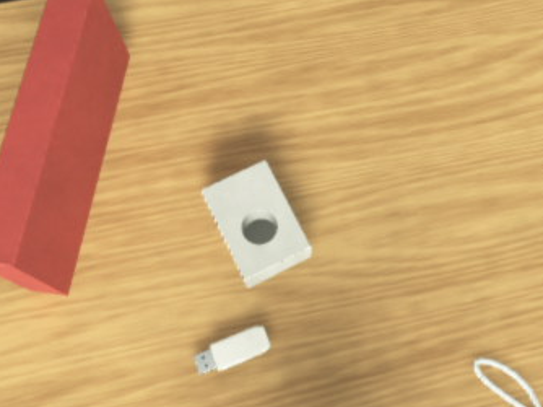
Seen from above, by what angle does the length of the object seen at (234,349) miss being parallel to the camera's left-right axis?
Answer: 21°
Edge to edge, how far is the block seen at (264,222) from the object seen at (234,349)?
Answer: 0.026 metres
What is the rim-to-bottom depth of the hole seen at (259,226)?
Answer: 0.023 metres
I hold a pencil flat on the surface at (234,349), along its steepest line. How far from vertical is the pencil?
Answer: 90°
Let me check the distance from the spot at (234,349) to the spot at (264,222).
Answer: 0.086 metres
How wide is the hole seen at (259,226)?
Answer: 0.023 metres
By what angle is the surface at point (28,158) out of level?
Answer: 0°
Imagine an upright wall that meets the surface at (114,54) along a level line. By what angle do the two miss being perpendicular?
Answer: 90°
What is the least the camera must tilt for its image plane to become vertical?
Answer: 73°
